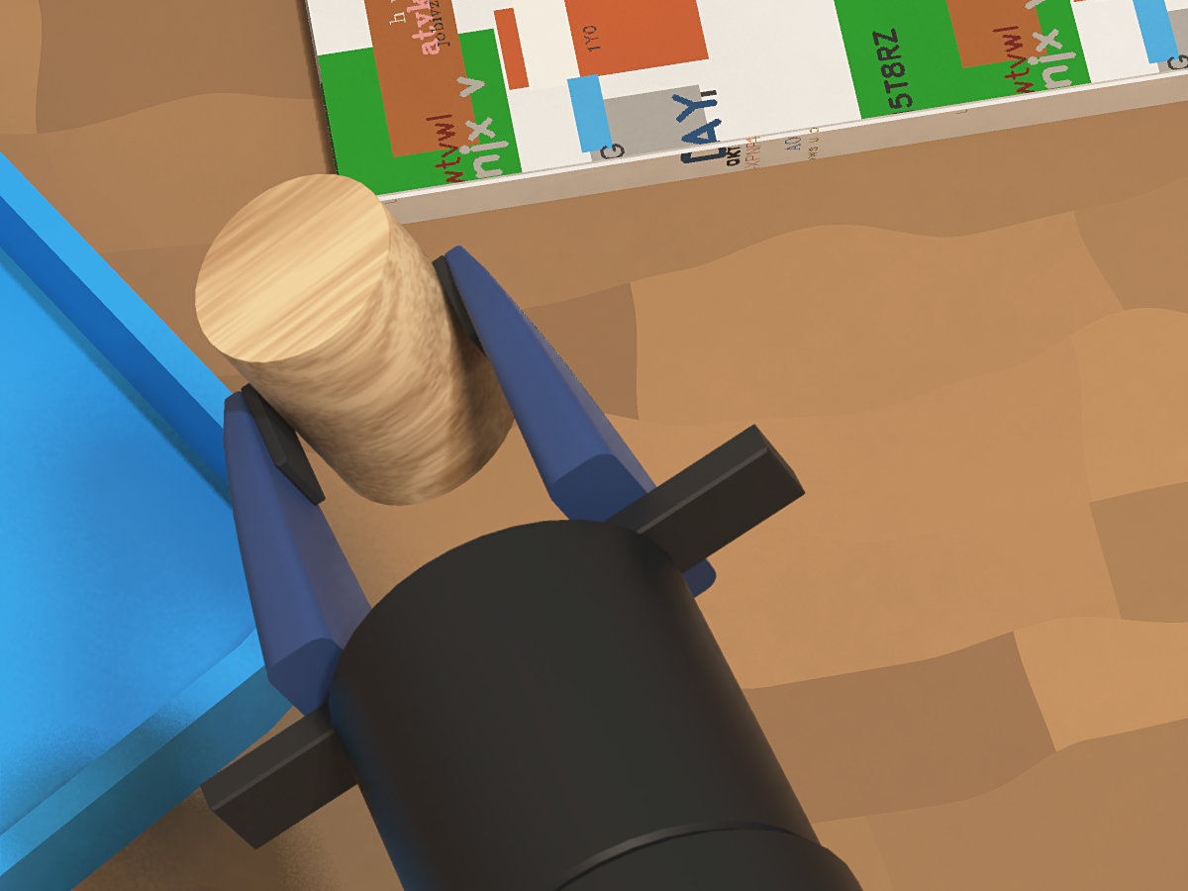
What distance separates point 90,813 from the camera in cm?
102.7

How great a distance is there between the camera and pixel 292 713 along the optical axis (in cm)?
106.8

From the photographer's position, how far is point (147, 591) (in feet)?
3.532

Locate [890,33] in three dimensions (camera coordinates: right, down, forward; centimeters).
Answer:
(6.6, -9.2, 112.6)

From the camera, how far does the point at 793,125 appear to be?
1115mm

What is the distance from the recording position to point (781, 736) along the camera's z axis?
1066mm

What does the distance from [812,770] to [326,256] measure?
0.970ft

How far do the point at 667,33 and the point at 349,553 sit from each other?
0.140m

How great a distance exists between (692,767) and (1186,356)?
0.408 metres

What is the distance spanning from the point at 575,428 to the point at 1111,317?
0.367 metres

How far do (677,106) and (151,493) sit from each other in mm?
145

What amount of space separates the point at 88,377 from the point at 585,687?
390mm

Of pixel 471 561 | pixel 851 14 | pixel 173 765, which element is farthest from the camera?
pixel 851 14

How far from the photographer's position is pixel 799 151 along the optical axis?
1.122m

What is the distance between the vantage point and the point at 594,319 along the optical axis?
3.638 ft

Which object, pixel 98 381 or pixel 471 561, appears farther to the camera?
pixel 98 381

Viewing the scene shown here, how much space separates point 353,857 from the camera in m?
1.054

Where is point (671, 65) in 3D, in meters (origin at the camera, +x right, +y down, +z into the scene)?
(0.017, -0.084, 1.122)

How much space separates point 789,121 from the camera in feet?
3.661

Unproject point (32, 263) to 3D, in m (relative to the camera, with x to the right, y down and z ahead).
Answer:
(-0.122, -0.040, 1.100)

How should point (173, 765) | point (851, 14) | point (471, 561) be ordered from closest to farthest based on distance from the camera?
1. point (471, 561)
2. point (173, 765)
3. point (851, 14)

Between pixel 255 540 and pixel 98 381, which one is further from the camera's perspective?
pixel 98 381
